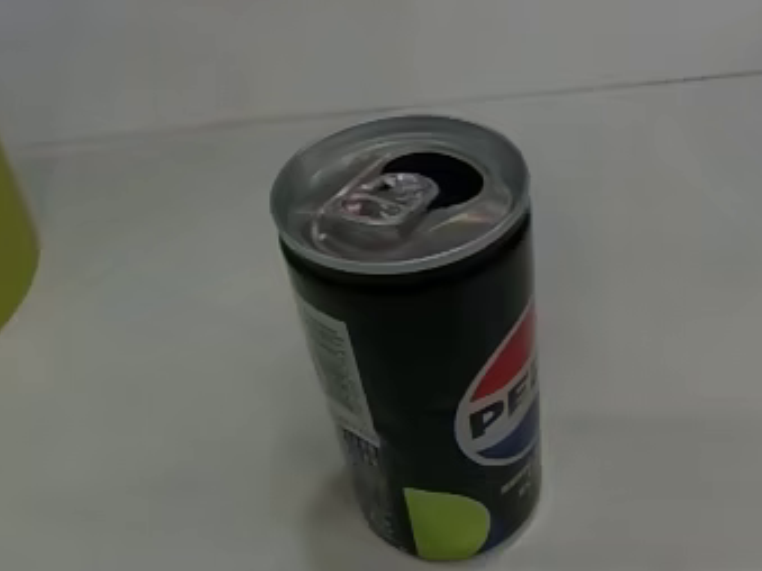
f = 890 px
sensor-to-can distance:
17.4 cm.
required jaw opening for the can:
4.9 cm.
the can tip-to-tip length:
11.2 cm.
